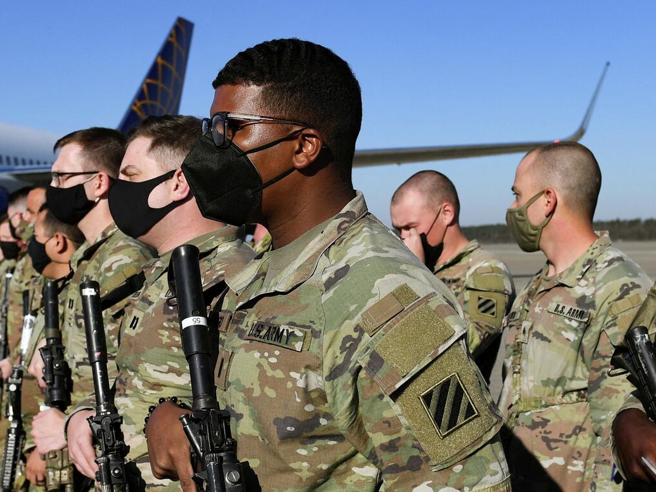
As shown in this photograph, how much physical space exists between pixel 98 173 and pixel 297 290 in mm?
2424

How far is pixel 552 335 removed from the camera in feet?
9.89

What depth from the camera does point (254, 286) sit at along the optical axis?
188 cm

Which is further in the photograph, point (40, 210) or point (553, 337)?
point (40, 210)

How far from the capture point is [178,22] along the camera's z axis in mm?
30377

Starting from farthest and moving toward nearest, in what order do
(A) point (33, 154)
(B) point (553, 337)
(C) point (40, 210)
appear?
(A) point (33, 154)
(C) point (40, 210)
(B) point (553, 337)

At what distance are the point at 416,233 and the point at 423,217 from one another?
0.09 m

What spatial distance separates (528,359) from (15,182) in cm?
1636

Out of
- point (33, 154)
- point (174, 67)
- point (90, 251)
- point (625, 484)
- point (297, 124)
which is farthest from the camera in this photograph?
point (174, 67)

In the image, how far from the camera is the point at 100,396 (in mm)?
2679

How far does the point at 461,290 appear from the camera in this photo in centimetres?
427

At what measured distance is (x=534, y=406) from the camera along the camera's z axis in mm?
2997

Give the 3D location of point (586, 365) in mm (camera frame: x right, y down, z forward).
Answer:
(834, 389, 2969)

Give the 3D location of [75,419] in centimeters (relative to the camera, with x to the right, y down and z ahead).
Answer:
(-74, 51, 287)

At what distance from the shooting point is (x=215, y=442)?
5.26ft

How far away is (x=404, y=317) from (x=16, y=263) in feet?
22.1

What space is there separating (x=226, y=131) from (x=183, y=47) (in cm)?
3029

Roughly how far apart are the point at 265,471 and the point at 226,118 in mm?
695

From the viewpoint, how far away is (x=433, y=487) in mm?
1483

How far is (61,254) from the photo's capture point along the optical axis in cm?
502

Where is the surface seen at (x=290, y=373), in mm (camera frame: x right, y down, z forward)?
(-62, 216, 1605)

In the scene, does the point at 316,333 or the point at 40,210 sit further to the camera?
the point at 40,210

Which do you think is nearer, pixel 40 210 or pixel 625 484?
pixel 625 484
